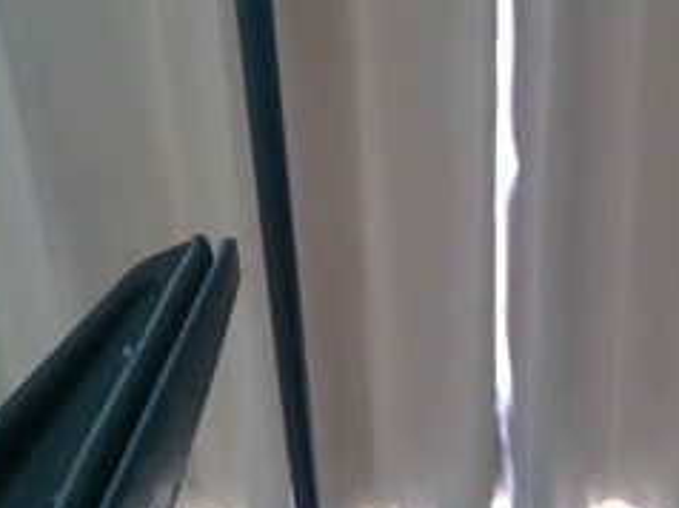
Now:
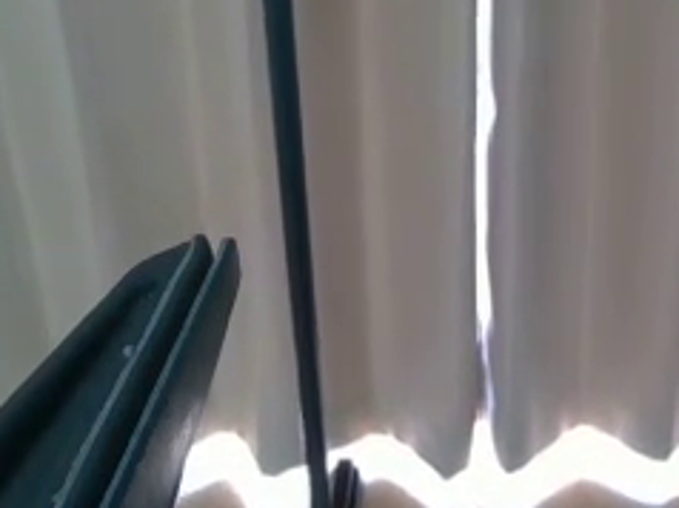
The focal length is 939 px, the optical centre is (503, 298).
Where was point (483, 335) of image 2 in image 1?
[502, 405]
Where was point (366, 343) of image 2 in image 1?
[370, 412]
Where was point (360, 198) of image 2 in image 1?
[363, 255]
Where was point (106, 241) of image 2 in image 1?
[74, 307]
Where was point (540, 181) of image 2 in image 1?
[568, 238]
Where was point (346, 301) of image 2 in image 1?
[347, 367]
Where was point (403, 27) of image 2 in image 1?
[411, 65]
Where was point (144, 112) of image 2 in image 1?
[112, 164]
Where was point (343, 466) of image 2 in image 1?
out of view
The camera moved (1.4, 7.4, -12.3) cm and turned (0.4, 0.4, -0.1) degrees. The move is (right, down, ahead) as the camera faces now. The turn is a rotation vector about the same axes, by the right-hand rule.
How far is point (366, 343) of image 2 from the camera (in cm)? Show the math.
In image 1: (370, 412)
Lens distortion: small
With the camera's turn undone = (370, 412) rotated by (-0.4, -0.4, 0.1) degrees = (363, 419)
Disparity in y = 419 - 343 = 76 px
Pixels from centre = 419 - 298 = 121 px
Depth = (focal length × move down - pixels from centre × move ahead) / disparity = (939 × 7.4 - 121 × (-12.3)) / 76 = (6948.6 - (-1488.3)) / 76 = 8436.9 / 76 = 111.0 cm
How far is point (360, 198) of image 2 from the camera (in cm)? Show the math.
In image 1: (363, 255)
Lens distortion: small
With the camera's turn undone = (363, 255) rotated by (-0.4, -0.4, 0.1) degrees = (356, 261)
Disparity in y = 261 - 198 = 63 px
Pixels from centre = 261 - 298 = -37 px
Depth = (focal length × move down - pixels from centre × move ahead) / disparity = (939 × 7.4 - (-37) × (-12.3)) / 63 = (6948.6 - 455.1) / 63 = 6493.5 / 63 = 103.1 cm
